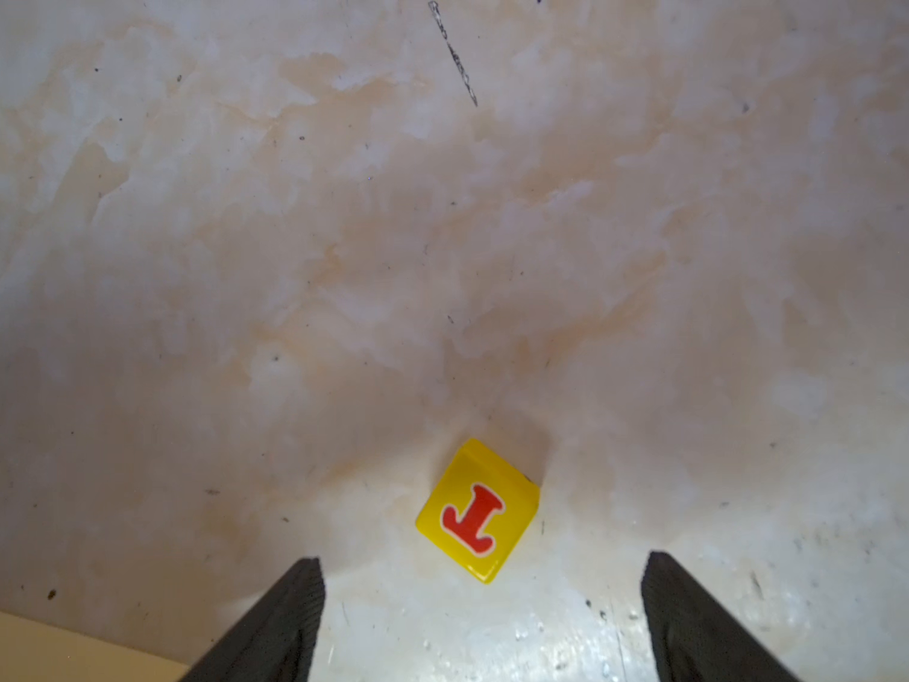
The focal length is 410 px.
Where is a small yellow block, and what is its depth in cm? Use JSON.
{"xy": [481, 506], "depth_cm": 12.3}
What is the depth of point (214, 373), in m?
0.165
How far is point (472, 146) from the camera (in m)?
0.147
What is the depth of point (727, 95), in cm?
13.1
